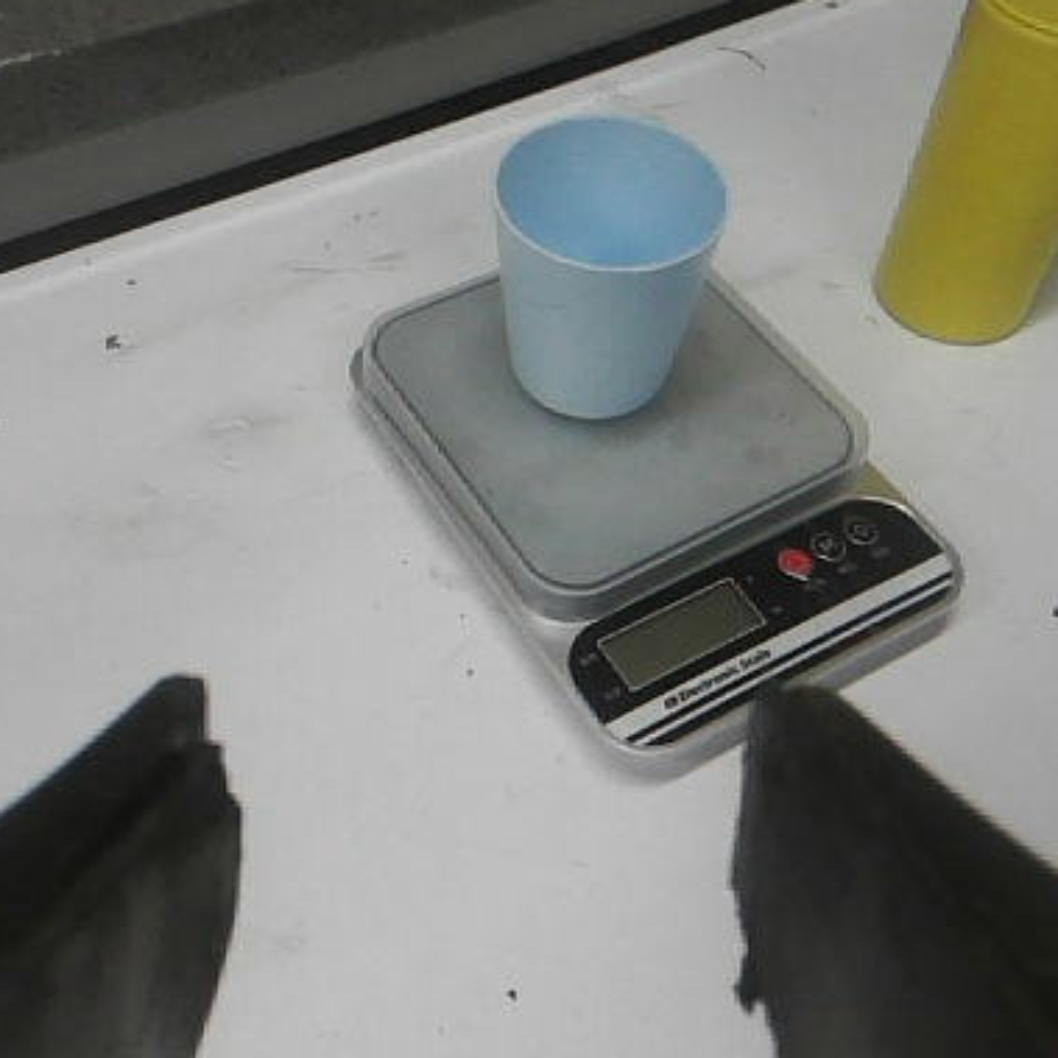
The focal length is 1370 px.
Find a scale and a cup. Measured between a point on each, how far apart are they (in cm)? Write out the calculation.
Scale: at (696, 551), depth ≈ 45.1 cm
Cup: at (607, 205), depth ≈ 46.9 cm
Offset across the image ≈ 12.1 cm
Depth offset = 46.9 − 45.1 = 1.8 cm
Distance = √(offset across the image² + depth offset²) = √(12.1² + 1.8²) = 12.2 cm
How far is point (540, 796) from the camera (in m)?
0.428
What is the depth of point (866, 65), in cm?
69.5
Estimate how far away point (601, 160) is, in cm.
46.0
